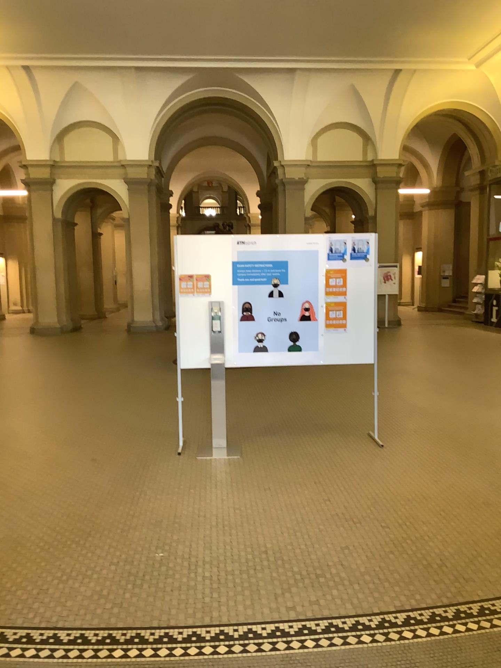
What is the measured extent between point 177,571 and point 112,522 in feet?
2.56

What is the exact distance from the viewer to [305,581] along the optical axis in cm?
280

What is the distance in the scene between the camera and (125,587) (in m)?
2.78

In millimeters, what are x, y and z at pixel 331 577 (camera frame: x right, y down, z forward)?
(423, 1288, 2848)

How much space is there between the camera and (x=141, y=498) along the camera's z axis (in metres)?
3.86

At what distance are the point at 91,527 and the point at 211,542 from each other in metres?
0.80

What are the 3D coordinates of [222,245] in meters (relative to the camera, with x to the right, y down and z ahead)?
(-0.25, -0.73, 4.95)

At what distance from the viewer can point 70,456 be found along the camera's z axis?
462cm

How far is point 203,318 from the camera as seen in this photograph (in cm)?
496

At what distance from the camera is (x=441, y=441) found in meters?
4.78

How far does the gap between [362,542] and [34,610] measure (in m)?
1.78

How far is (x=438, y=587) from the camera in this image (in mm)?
2742

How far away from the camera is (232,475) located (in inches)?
169

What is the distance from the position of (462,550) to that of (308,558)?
871 millimetres

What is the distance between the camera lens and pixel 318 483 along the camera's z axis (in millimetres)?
4109

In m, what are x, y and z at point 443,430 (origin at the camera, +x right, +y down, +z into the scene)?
(1.75, 0.94, 4.98)
